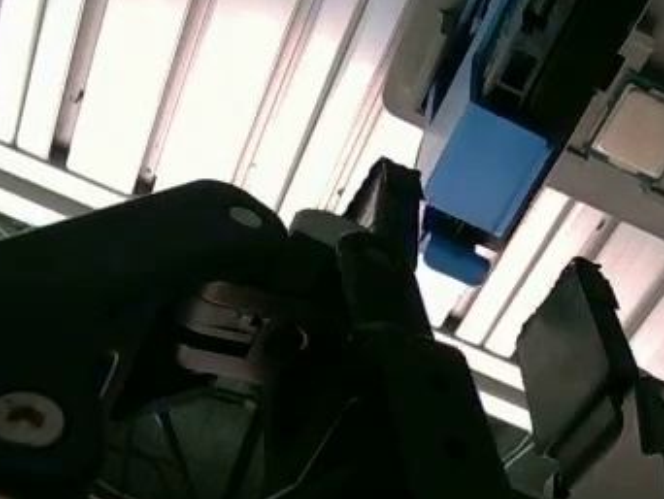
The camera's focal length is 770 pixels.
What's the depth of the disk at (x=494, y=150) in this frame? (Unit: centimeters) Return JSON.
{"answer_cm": 17.1}
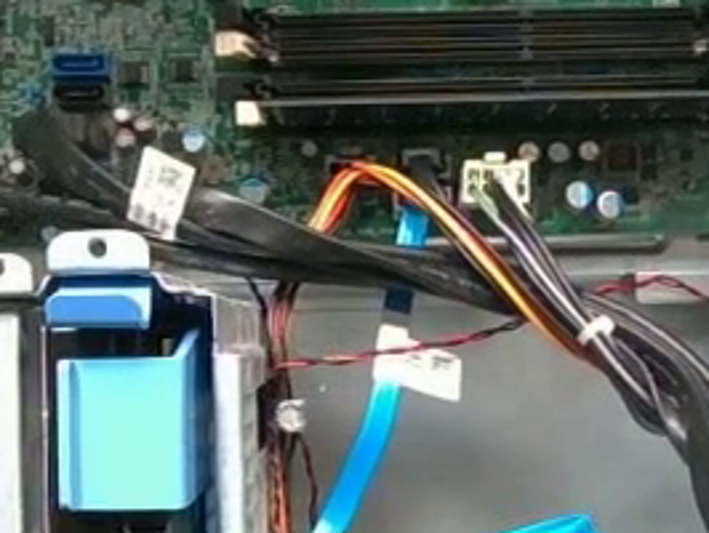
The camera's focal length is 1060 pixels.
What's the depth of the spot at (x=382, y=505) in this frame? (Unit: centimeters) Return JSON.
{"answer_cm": 33.4}
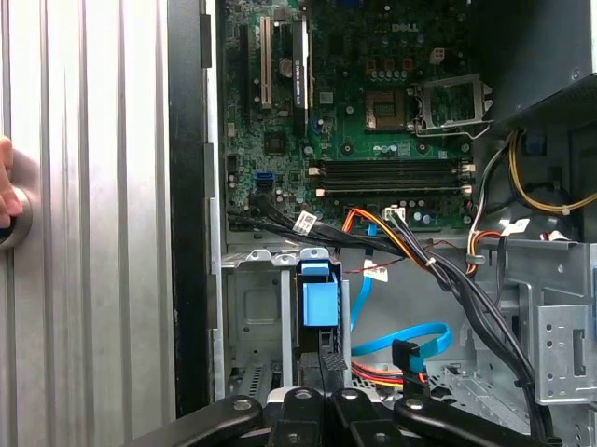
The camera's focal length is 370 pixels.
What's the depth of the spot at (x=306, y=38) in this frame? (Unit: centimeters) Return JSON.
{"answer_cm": 29.7}
